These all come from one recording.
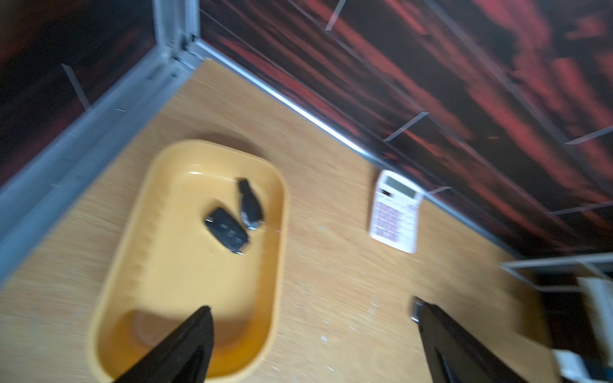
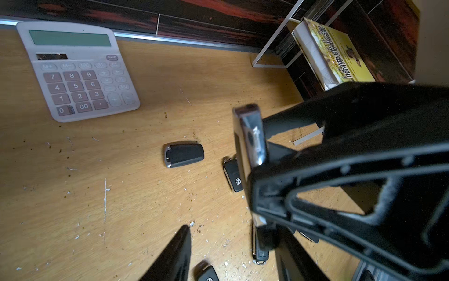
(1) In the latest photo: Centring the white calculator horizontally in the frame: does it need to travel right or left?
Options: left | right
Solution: right
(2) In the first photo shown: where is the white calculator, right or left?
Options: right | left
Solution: right
